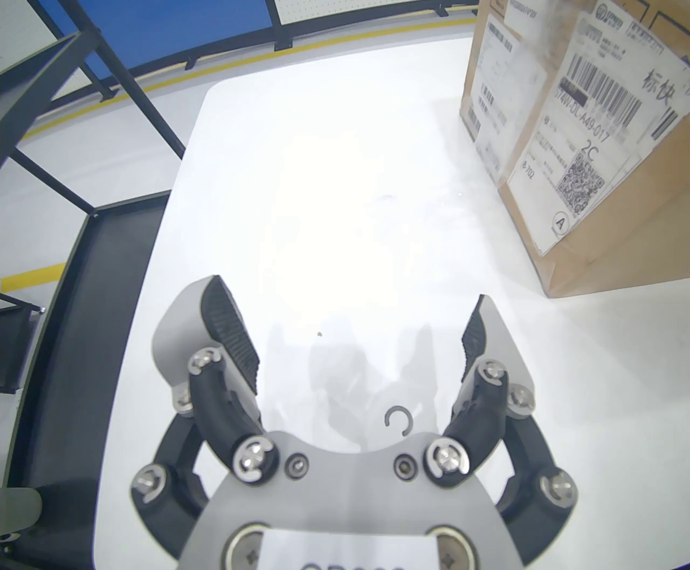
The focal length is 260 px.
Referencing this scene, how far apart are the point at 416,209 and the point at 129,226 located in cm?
74.1

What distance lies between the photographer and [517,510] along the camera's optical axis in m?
0.059

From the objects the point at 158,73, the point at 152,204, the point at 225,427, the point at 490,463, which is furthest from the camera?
the point at 158,73

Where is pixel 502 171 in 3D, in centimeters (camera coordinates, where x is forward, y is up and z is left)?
(22.0, 9.9, -13.3)

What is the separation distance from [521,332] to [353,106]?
31.7 centimetres

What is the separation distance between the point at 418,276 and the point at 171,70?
2813mm

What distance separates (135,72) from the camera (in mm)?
1833

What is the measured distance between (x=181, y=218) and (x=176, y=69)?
2.584m

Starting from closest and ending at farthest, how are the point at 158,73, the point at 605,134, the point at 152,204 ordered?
the point at 605,134 → the point at 152,204 → the point at 158,73

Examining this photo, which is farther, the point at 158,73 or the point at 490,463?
the point at 158,73

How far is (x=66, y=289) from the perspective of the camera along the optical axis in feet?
1.860

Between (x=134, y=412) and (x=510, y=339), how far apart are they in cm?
25.8

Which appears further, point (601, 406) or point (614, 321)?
point (614, 321)

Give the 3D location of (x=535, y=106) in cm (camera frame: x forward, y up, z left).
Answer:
(16.4, 12.2, -12.5)

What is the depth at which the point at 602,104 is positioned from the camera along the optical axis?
114 millimetres

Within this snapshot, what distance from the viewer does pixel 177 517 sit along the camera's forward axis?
5.5 cm

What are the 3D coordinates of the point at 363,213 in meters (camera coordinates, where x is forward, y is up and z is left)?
(0.245, 0.069, -0.012)

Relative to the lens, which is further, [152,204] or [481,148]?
[152,204]

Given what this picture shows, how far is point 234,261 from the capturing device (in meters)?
0.239

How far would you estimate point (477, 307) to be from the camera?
0.118 meters

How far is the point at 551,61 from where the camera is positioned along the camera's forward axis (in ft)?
0.460

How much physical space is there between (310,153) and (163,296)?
21.4 centimetres

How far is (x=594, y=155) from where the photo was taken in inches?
5.00
